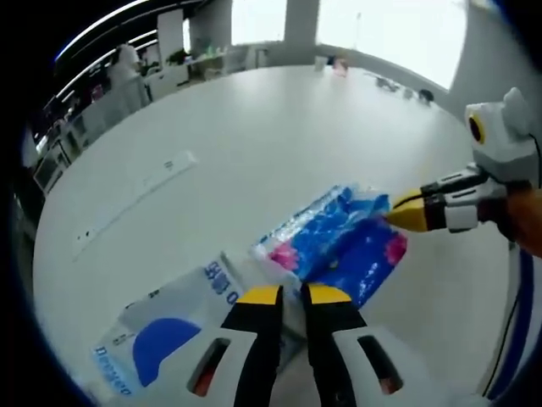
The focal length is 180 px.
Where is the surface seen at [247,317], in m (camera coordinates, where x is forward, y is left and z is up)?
(0.075, 0.020, -0.053)

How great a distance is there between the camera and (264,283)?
0.483 feet

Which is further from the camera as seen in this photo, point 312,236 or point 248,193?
point 248,193

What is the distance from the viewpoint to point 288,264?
0.153 meters

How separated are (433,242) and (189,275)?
0.281 meters

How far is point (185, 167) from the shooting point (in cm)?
23.3

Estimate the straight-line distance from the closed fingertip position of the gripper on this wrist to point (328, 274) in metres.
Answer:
0.040

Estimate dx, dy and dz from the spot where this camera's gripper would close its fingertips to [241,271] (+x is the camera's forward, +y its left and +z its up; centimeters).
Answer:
(2.9, 4.0, -0.6)

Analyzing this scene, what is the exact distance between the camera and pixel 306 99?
407 mm

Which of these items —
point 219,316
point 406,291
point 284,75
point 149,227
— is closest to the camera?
point 219,316

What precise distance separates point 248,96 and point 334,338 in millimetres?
523

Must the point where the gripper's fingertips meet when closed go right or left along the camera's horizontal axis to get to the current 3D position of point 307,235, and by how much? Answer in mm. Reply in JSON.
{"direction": "right", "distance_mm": 21}

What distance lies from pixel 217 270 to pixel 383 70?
2230mm

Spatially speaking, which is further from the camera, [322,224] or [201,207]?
[201,207]

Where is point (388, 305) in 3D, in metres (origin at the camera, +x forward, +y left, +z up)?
(0.135, -0.096, -0.092)

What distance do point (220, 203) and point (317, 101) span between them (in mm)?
376

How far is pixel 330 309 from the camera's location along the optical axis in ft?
0.261

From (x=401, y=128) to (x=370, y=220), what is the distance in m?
0.369

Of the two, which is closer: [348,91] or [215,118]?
[215,118]

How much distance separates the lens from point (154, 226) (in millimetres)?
172

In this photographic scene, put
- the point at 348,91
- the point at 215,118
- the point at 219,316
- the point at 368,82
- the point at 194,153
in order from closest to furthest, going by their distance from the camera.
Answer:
the point at 219,316, the point at 194,153, the point at 215,118, the point at 348,91, the point at 368,82

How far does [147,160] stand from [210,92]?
35.9 centimetres

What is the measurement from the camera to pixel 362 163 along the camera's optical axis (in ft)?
0.837

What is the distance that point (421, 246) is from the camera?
17.3cm

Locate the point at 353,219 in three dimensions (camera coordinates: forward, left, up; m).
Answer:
(0.160, -0.061, -0.009)

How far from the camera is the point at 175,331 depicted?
0.102 metres

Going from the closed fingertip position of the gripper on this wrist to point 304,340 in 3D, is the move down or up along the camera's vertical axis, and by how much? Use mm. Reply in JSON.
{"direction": "down", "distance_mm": 56}
